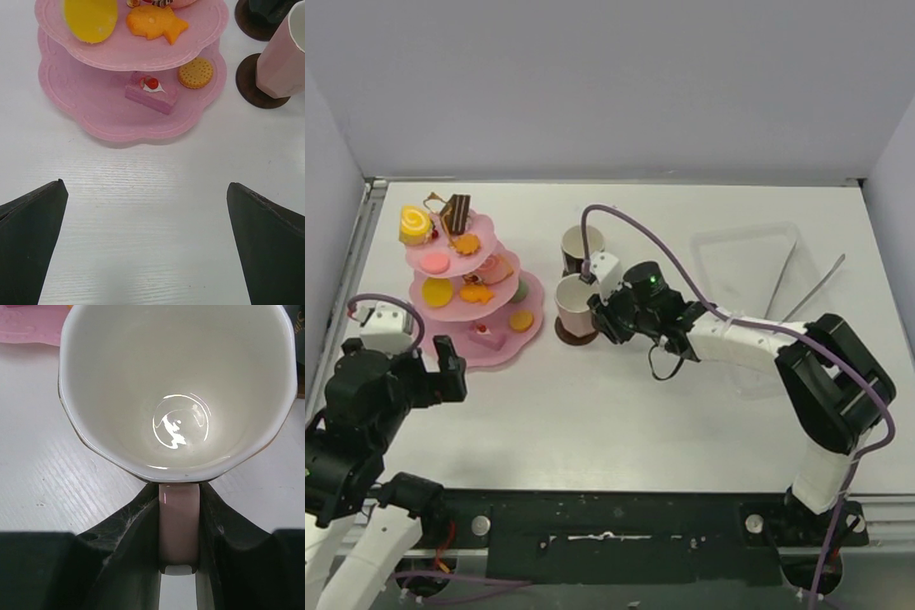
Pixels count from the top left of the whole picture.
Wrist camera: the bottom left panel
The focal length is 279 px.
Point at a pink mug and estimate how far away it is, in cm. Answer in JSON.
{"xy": [177, 384], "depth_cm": 13.4}
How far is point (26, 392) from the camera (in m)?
0.215
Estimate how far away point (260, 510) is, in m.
0.209
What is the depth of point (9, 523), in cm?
20.6
